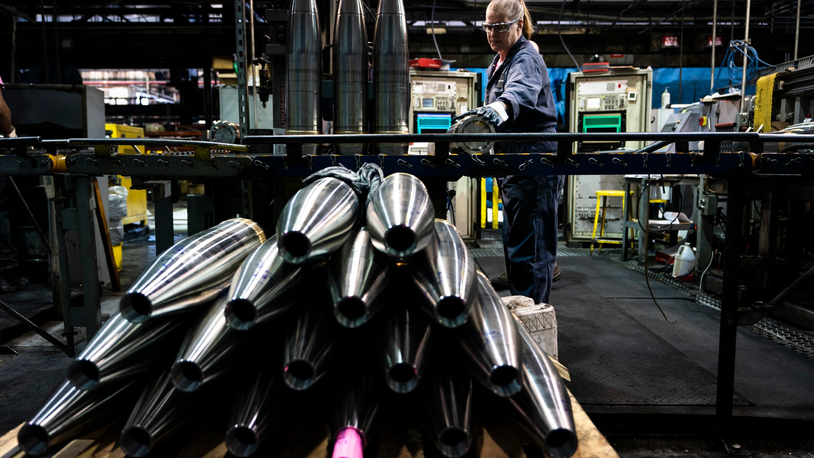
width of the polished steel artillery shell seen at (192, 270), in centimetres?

18.1 cm

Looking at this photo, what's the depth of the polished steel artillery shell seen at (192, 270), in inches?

61.6 in

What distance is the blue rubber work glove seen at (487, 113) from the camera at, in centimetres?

217.7 cm

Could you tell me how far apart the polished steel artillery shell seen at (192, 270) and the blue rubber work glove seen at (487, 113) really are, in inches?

48.5 in

